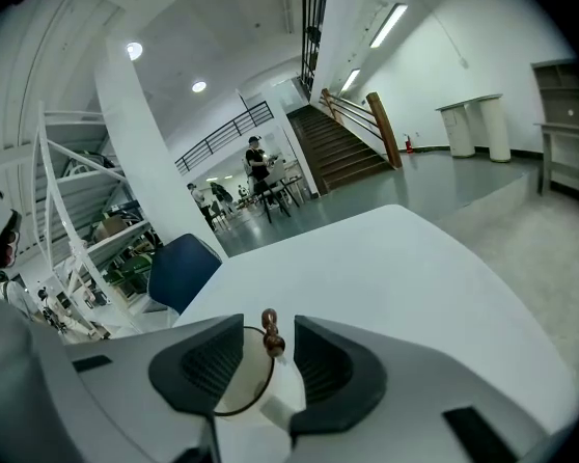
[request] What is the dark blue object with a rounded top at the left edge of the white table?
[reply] It looks like the back of a chair.
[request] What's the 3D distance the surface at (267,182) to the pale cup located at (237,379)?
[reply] 2.07 m.
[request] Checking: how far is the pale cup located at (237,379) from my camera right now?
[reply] 0.16 m.
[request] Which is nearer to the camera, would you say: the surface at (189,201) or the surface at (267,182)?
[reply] The surface at (189,201).
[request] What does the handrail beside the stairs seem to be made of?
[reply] The handrail seems to be made of brown wood.
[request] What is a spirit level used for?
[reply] It is used to check whether a surface is exactly horizontal or vertical.
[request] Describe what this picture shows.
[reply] A gripper is at a white cup on a white table, in a large tilted-looking room with stairs, shelving and a few people in the background.
